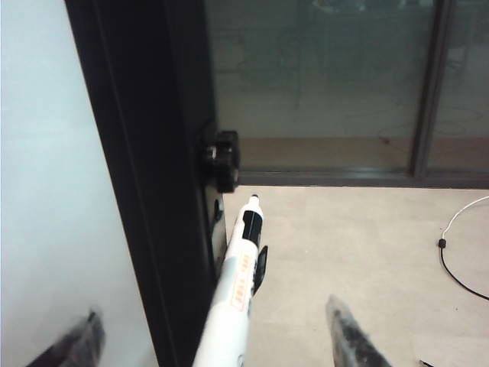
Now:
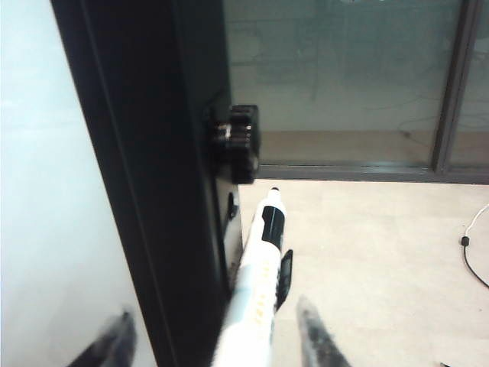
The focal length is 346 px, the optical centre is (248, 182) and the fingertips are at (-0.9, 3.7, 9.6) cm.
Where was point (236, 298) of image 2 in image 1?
[221, 283]
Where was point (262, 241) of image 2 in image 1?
[242, 240]
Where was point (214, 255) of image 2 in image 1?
[204, 250]
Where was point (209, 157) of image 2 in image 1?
[199, 172]
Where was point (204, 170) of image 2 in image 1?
[195, 182]
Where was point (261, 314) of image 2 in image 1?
[241, 294]
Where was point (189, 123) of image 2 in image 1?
[185, 147]
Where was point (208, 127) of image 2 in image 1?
[199, 149]
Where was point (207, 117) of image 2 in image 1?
[198, 141]
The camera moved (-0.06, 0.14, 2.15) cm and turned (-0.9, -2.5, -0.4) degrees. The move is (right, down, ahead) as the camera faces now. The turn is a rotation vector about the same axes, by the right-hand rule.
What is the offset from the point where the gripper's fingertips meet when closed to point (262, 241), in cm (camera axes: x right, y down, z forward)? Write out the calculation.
Same point in image 1: (242, 240)
Lens distortion: small
With the camera's turn undone = (242, 240) rotated by (0.9, 2.5, 0.4) degrees = (257, 234)
Disparity in y = 234 - 241 = -7 px, too small to triangulate
Estimated depth ~ 12.6 cm
Right of the camera = (x - centre x) * depth / focal length = (262 - 248) * 12.6 / 346 = 0.5 cm
Down from the camera = (y - centre y) * depth / focal length = (241 - 182) * 12.6 / 346 = 2.1 cm
From the fingertips = (right, down, depth) - fingertips = (0.5, 2.1, 12.6) - (-0.9, 3.7, 9.6) = (1.4, -1.6, 3.0) cm
Would closing now pinch that exact spot? no
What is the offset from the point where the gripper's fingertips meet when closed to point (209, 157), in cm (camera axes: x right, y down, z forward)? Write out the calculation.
Same point in image 1: (199, 172)
Lens distortion: small
With the camera's turn undone = (199, 172) rotated by (0.9, 2.5, 0.4) degrees = (214, 166)
Disparity in y = 166 - 157 = 9 px, too small to triangulate
Estimated depth ~ 8.6 cm
Right of the camera = (x - centre x) * depth / focal length = (209 - 248) * 8.6 / 346 = -1.0 cm
Down from the camera = (y - centre y) * depth / focal length = (157 - 182) * 8.6 / 346 = -0.6 cm
From the fingertips = (right, down, depth) - fingertips = (-1.0, -0.6, 8.6) - (-0.9, 3.7, 9.6) = (-0.1, -4.3, -1.0) cm
Would closing now pinch that exact spot? no
